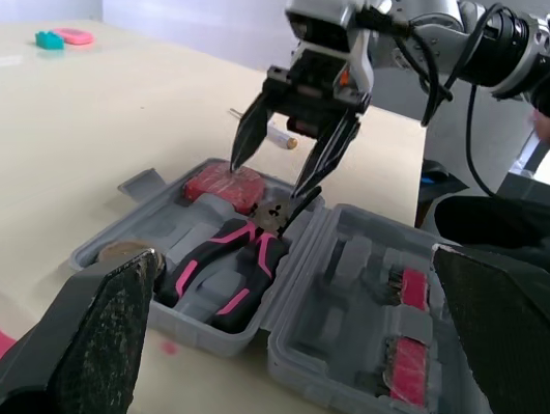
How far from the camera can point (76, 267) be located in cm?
23.7

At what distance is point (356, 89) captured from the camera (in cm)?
28.8

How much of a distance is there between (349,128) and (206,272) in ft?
0.457

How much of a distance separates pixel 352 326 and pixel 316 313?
0.076 feet

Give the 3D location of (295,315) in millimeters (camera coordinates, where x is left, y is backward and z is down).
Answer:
(-12, -234, 63)

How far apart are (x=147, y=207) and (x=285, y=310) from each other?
13.6 cm

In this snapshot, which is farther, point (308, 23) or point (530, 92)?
point (530, 92)

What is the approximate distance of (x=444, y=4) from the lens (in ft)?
1.030

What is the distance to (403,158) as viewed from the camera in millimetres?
554

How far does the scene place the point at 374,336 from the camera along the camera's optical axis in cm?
24.4

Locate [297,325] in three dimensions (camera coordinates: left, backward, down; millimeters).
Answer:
(-13, -234, 68)

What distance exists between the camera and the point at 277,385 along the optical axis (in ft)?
0.688

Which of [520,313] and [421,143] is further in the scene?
[421,143]

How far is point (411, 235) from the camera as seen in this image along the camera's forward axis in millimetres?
338

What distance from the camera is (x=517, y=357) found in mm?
72

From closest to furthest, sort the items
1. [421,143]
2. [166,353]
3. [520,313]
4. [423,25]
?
[520,313] → [166,353] → [423,25] → [421,143]

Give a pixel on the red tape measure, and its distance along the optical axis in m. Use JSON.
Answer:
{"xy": [224, 184], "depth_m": 0.349}

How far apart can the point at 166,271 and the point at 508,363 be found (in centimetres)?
20.7
